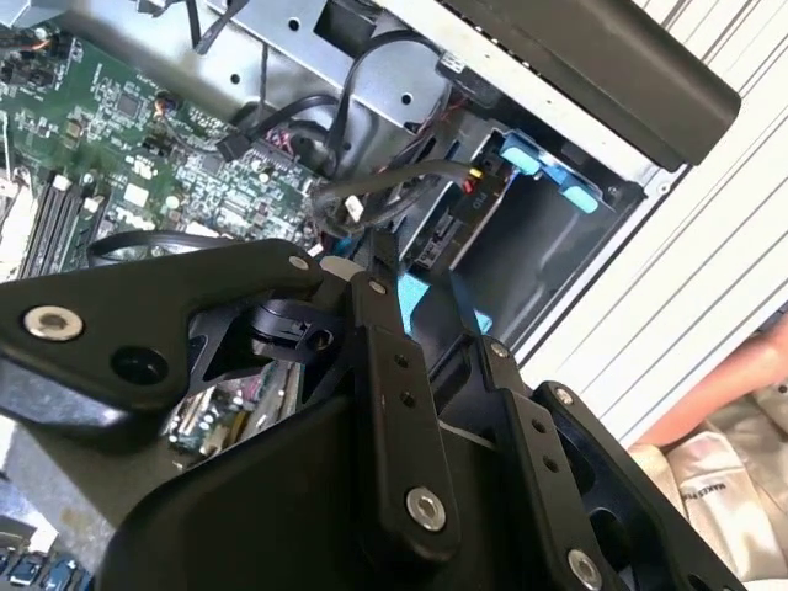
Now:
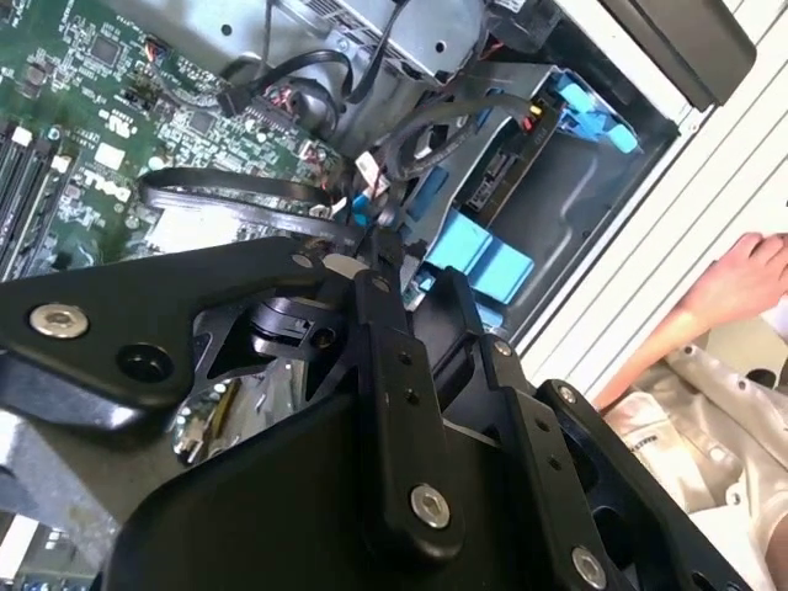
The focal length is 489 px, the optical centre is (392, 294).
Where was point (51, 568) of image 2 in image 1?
hidden
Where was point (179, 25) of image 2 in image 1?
[193, 77]
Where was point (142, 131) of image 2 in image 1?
[162, 173]
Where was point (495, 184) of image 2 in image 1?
[444, 243]
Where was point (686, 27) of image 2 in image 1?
[638, 87]
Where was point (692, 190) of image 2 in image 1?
[757, 221]
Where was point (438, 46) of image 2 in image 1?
[405, 98]
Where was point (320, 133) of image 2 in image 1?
[323, 170]
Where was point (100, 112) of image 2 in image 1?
[126, 158]
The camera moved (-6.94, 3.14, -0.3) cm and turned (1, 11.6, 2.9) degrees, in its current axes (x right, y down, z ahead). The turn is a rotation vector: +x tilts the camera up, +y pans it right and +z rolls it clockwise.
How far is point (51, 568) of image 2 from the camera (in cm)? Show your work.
Match in image 1: hidden, so can't triangulate
Estimated depth ≈ 28.1 cm
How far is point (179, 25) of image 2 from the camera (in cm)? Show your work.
Match in image 1: (193, 77)
Lens distortion: small
Corrected for the turn = (193, 77) rotated by (-1, -11.6, -2.9) degrees = (55, 77)
Shift in x = 55 - 179 = -124 px
Pixels from centre = 55 - 392 = -337 px
Depth = (focal length · move right - pixels from centre · move ahead) / shift = (489 · (-6.94) - (-337) · (-0.3)) / (-124) = (-3393.66 - 101.1) / (-124) = -3494.76 / (-124) = 28.2 cm
